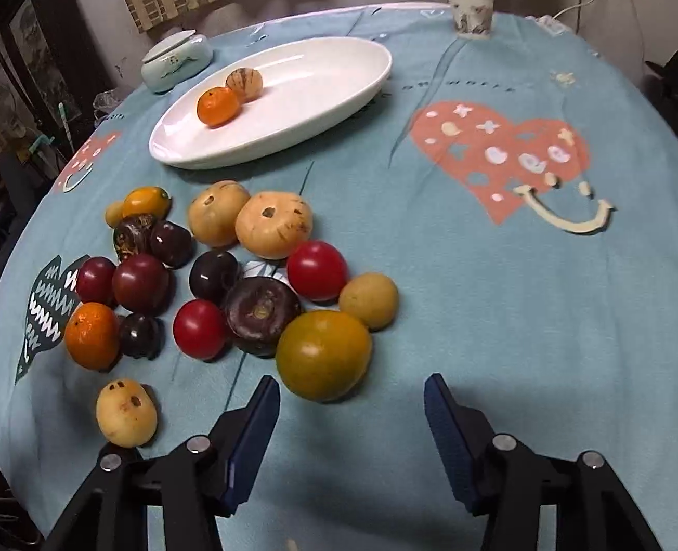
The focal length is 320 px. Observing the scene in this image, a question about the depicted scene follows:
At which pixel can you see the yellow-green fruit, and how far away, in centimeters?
(323, 354), 12.2 centimeters

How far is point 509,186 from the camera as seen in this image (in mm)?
188

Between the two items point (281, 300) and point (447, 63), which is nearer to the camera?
point (281, 300)

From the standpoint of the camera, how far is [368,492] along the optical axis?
115mm

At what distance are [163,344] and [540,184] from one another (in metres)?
0.27

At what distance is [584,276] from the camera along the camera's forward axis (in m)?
0.15

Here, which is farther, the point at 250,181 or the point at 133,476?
the point at 250,181

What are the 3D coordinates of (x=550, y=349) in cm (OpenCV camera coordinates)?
(10.6, 3.5, 13.1)

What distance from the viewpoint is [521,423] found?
117 millimetres

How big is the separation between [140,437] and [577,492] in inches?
7.34

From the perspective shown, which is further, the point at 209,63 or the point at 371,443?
the point at 209,63

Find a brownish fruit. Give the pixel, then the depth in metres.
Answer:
[245,83], 0.286 metres

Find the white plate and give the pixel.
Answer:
[304, 117]

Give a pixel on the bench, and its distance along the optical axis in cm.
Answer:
(460, 299), 15.6 cm

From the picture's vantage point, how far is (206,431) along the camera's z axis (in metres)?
0.14

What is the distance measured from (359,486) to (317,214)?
15.7 centimetres

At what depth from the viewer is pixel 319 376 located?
12.2 centimetres

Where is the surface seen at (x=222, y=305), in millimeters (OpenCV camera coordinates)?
(-62, 15, 161)

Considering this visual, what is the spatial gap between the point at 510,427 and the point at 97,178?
49.4cm

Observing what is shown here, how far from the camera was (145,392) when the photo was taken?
14.9 centimetres

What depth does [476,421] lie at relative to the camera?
0.260 feet
